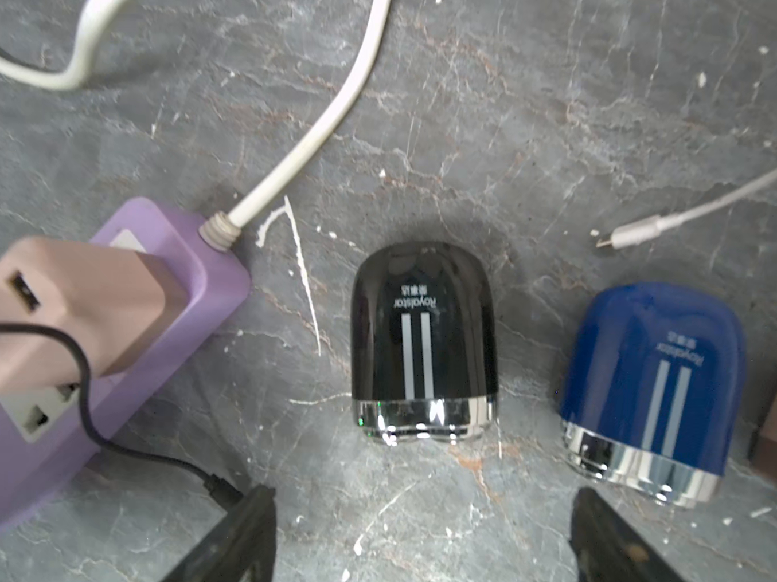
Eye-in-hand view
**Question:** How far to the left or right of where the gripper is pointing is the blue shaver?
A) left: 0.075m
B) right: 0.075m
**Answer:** B)

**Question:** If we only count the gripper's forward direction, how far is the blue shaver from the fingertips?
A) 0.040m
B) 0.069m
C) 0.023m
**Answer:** A)

